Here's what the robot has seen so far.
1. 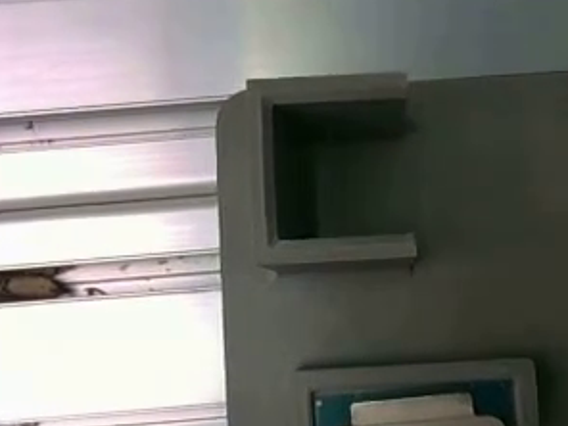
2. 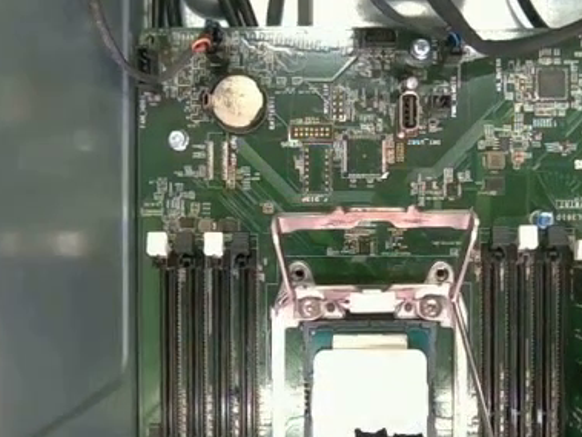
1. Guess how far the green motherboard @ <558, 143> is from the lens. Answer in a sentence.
The green motherboard @ <558, 143> lies at roughly 23.2 cm from the camera.
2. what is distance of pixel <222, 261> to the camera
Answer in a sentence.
The z-distance from the camera to pixel <222, 261> is 23.6 cm.
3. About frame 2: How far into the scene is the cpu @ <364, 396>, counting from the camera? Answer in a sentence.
The distance from the camera to the cpu @ <364, 396> is 23.0 cm.
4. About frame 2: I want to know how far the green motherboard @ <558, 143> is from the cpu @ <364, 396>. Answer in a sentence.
In the real scene, the green motherboard @ <558, 143> and the cpu @ <364, 396> are separated by 12.5 cm, point to point.
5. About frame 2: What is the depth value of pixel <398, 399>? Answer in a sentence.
Pixel <398, 399> appears at a camera distance of 22.9 cm.
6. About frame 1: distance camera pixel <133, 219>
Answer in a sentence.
The depth at pixel <133, 219> is 20.6 cm.
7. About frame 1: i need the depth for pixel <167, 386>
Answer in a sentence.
The depth of pixel <167, 386> is 20.0 cm.
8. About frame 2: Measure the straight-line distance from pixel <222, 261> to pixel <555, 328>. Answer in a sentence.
The straight-line distance between pixel <222, 261> and pixel <555, 328> is 13.2 cm.
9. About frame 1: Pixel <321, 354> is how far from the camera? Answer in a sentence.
The depth of pixel <321, 354> is 18.9 cm.
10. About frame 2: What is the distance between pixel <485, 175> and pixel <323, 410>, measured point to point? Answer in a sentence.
Measured point to point, pixel <485, 175> and pixel <323, 410> are 11.1 cm apart.
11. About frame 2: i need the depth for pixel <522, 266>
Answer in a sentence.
The camera is separated from pixel <522, 266> by 22.8 cm.
